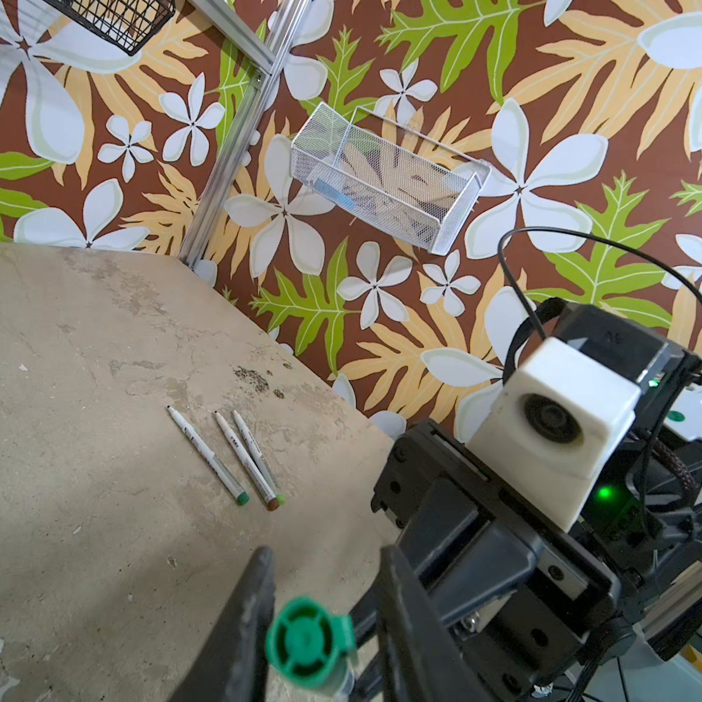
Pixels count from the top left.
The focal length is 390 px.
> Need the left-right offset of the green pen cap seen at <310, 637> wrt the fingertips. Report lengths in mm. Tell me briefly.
Roughly 2mm left for the green pen cap seen at <310, 637>.
